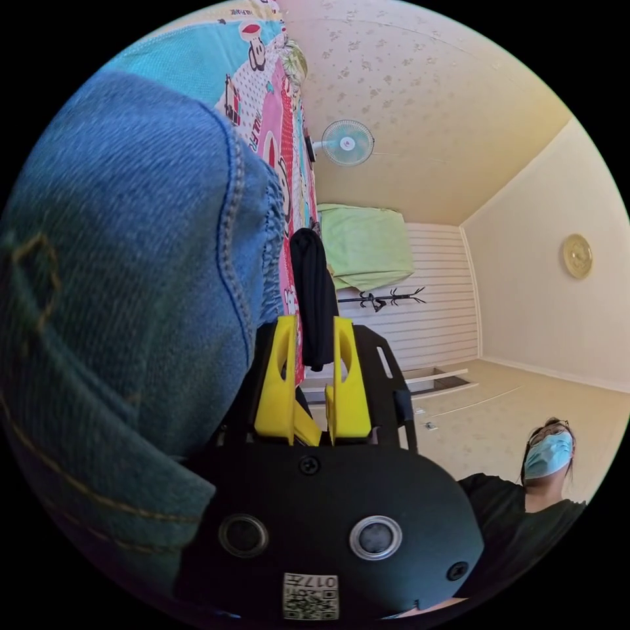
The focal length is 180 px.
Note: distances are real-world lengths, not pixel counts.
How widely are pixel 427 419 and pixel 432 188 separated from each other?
2356mm

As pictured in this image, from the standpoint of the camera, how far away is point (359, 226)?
6.515ft

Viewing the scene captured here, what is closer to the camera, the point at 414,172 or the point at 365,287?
the point at 414,172

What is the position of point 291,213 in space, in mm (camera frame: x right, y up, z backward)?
(-72, 275, -416)

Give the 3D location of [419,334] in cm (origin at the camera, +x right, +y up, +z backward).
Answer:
(130.9, -15.3, -221.9)

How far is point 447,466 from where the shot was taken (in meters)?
0.634

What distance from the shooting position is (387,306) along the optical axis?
2.236m

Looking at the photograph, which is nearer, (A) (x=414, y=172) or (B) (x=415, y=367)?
(A) (x=414, y=172)

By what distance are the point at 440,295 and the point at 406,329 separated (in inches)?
27.63

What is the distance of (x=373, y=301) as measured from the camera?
2254 millimetres

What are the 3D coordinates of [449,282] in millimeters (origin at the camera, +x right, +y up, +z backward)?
(1844, 569, -2208)

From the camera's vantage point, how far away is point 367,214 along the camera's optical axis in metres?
1.983

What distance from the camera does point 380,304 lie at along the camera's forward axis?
223.5cm

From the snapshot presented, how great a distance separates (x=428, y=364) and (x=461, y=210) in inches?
87.29

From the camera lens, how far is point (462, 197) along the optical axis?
157.6cm

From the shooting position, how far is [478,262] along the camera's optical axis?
2.060m

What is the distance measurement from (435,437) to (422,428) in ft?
0.459

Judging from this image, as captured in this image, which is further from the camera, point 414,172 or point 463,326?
point 463,326

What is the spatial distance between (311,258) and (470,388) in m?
1.970

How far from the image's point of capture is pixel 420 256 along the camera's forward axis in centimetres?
220.4

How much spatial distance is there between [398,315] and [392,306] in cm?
14.0
